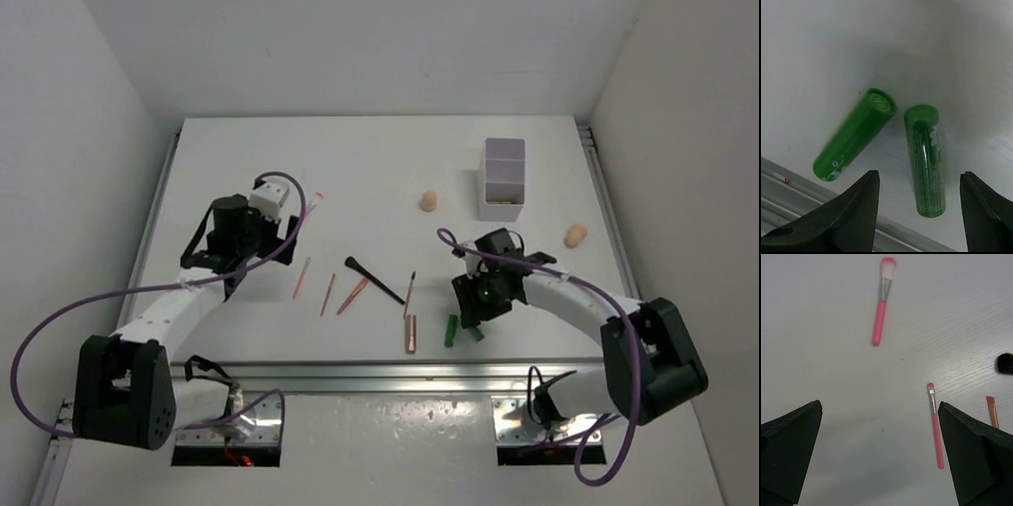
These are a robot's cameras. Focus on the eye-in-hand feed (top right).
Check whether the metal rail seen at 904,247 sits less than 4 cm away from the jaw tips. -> No
